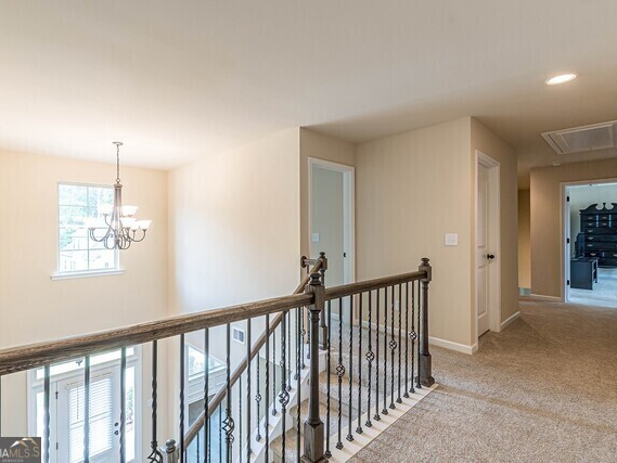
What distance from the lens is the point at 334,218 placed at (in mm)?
4603

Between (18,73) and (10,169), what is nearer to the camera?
(18,73)

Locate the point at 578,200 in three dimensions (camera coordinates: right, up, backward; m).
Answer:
(7.52, 0.88, -8.88)

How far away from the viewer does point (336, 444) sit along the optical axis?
200 centimetres

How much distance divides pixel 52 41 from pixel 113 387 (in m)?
5.19

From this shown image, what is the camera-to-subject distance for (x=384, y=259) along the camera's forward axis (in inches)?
153

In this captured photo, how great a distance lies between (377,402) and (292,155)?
8.23ft

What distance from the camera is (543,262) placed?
564 cm

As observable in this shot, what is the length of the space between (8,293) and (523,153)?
7388 mm

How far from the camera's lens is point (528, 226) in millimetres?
7604

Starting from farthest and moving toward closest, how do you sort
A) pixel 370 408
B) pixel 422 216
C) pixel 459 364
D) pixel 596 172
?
1. pixel 596 172
2. pixel 422 216
3. pixel 459 364
4. pixel 370 408

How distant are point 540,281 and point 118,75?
6771mm

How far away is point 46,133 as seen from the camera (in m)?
3.60

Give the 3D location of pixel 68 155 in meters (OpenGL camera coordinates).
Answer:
(-3.41, 1.08, -4.59)

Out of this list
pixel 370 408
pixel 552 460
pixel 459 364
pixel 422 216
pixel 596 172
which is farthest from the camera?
pixel 596 172

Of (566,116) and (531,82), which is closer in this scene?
(531,82)

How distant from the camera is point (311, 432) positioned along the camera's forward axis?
5.74ft

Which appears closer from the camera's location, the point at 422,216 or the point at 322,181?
the point at 422,216

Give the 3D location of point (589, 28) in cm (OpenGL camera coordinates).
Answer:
(160, 115, -181)

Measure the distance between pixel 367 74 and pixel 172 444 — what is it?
2609 millimetres

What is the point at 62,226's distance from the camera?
476cm

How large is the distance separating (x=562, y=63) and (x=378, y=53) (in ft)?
4.20

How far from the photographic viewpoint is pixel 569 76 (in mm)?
2356
